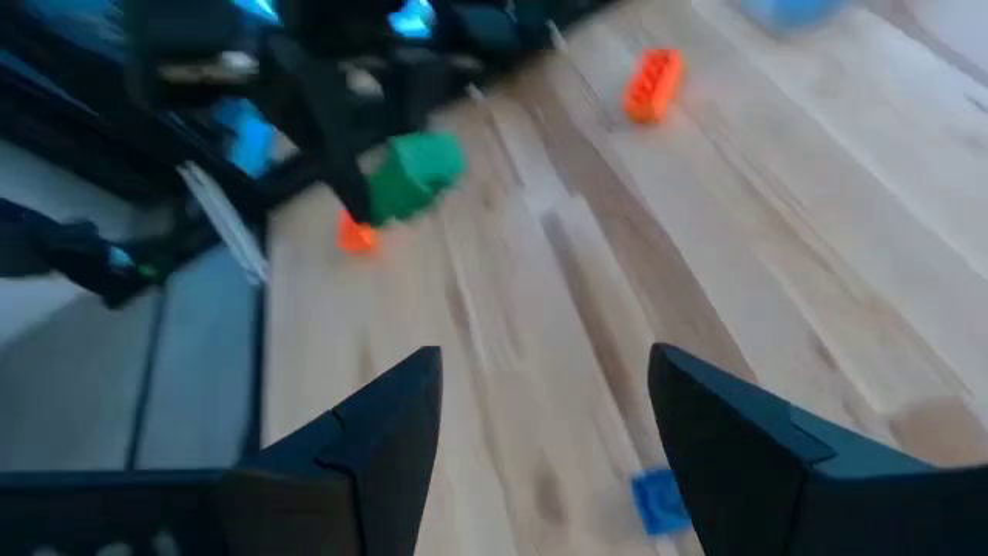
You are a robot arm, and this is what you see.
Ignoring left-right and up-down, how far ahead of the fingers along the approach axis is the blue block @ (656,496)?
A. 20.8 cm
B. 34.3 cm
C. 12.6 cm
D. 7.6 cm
C.
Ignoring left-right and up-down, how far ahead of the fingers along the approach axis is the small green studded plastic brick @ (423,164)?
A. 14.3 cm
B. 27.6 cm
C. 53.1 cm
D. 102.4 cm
A.
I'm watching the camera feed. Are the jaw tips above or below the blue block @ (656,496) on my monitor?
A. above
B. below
A.
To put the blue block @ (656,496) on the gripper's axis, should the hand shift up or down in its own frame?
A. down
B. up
A.
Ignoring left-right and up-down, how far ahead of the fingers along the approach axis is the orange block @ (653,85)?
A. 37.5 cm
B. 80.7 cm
A.
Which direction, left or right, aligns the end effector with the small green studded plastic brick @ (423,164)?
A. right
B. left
B.
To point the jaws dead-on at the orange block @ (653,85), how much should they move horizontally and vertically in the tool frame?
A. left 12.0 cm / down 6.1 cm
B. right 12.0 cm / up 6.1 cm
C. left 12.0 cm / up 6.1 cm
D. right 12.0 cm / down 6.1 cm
B.
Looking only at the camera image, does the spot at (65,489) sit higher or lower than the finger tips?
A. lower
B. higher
A.
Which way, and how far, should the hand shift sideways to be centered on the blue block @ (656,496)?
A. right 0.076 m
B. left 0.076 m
A.
